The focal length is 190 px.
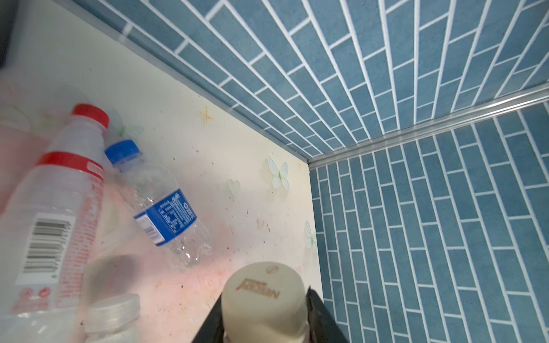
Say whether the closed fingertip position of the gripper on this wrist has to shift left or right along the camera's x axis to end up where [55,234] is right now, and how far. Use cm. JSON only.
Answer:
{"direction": "left", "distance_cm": 15.9}

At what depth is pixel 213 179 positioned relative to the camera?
1.142ft

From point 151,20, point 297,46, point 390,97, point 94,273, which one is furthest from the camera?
point 390,97

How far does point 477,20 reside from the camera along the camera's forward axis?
0.974 ft

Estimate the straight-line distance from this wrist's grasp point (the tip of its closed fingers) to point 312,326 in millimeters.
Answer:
25

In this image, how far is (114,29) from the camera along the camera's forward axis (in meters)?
0.282

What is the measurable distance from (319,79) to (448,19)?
0.198 meters

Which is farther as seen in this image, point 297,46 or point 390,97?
point 390,97

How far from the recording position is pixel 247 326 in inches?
2.49

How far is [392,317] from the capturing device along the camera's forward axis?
1.847 feet

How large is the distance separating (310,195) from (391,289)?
0.357 m

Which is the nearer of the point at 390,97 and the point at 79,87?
the point at 79,87

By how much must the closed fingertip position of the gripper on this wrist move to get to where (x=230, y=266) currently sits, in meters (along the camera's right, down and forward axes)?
(-0.064, 0.080, 0.248)

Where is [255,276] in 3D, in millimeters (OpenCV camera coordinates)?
(-5, 34, 79)

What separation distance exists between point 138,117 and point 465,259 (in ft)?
2.532

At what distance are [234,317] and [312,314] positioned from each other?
33 millimetres

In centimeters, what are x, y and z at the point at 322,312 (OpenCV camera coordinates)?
(2.2, 4.6, 7.6)

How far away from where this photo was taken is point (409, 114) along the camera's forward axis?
0.528m

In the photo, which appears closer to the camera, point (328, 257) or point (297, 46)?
point (297, 46)

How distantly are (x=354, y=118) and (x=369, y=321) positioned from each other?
0.573 meters

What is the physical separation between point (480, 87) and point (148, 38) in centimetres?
68.9

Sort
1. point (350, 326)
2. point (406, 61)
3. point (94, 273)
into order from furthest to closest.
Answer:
point (350, 326)
point (406, 61)
point (94, 273)

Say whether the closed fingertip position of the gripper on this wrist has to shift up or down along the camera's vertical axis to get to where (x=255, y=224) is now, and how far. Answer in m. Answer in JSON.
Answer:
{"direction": "down", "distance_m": 0.025}

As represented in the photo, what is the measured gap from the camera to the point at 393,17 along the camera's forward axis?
286 mm

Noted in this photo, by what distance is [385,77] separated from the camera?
1.288ft

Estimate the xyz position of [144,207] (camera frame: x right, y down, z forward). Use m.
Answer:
(-0.133, 0.020, 0.209)

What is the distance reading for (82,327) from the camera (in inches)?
7.29
